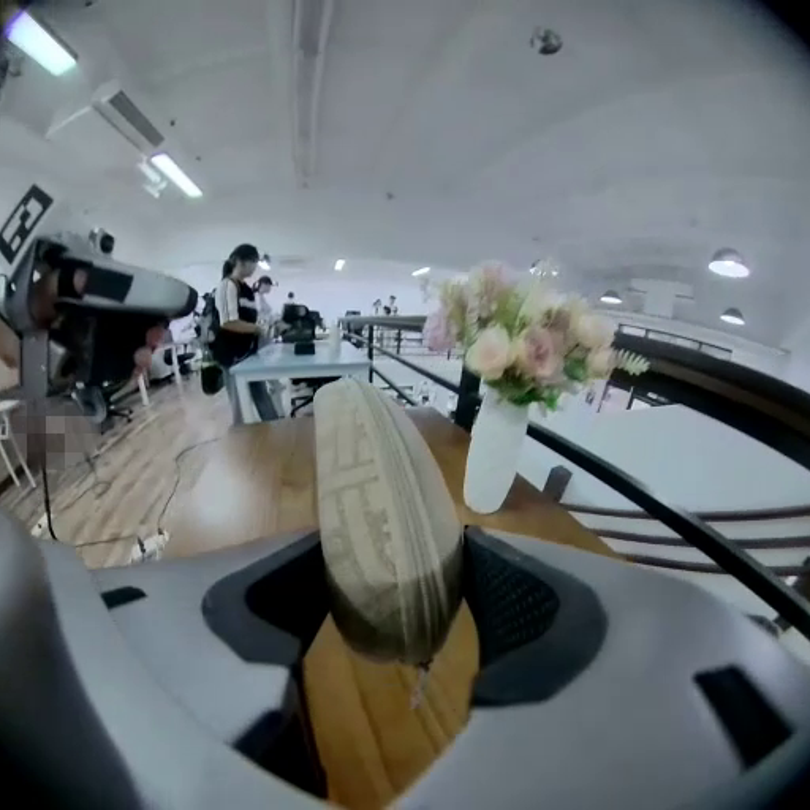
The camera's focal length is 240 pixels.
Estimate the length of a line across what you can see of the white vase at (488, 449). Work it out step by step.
Physical size ≈ 6.9 cm
Endpoints: (470, 445), (519, 457)
Size in pixels = √((519 − 470)² + (457 − 445)²) = 50 px
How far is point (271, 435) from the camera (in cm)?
53.1
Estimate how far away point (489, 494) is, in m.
0.323
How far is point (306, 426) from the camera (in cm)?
59.1
